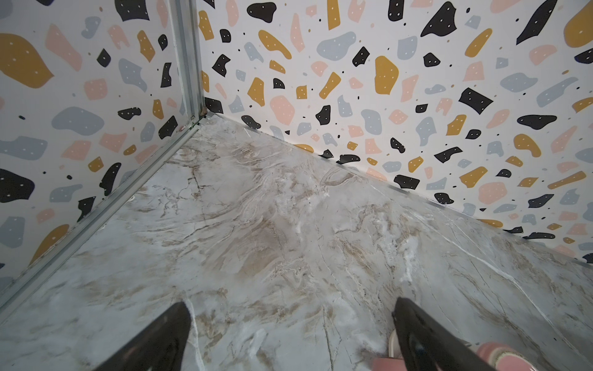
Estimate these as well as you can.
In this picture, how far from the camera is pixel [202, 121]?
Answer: 48.0 centimeters.
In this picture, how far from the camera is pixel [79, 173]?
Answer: 30.5 centimeters.
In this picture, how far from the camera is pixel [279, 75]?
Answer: 41.2 centimeters.
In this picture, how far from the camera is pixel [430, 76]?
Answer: 35.3 centimeters.
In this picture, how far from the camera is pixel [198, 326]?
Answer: 24.8 centimeters.
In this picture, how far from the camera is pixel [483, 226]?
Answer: 48.1 centimeters.
